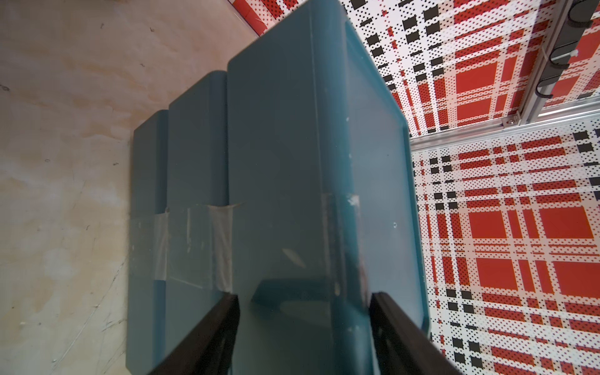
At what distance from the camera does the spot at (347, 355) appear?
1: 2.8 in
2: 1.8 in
1
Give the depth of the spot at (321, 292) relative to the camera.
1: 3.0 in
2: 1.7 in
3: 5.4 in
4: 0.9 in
1
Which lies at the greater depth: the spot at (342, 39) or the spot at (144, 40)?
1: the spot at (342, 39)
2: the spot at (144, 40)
2
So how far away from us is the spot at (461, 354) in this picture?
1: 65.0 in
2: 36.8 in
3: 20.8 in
3
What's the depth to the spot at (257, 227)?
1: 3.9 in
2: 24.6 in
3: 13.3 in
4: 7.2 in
1
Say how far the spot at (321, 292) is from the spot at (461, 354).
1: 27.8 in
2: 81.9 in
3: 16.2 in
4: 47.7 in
1
